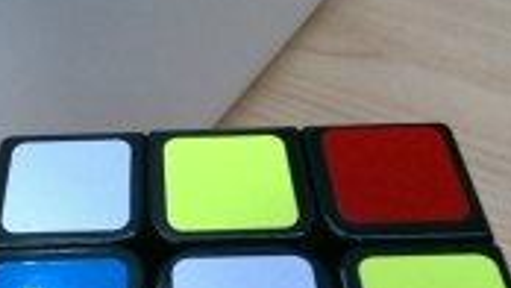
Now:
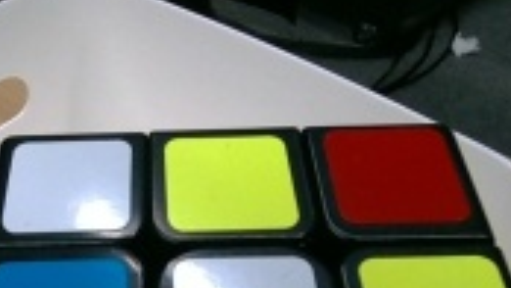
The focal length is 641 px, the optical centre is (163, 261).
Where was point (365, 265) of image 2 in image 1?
moved
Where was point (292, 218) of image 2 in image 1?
moved
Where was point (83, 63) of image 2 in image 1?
out of view
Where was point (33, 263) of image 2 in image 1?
moved
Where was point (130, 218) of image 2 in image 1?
moved
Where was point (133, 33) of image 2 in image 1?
out of view
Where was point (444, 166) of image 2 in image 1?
on the gripper
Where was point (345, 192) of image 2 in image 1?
on the gripper
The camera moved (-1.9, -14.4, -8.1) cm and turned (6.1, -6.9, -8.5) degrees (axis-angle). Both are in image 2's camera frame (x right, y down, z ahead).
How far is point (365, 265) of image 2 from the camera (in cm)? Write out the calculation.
In image 1: it moved, so can't triangulate
Depth by eye ~ 7.6 cm
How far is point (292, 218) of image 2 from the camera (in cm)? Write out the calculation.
In image 1: it moved, so can't triangulate
Depth by eye ~ 8.0 cm
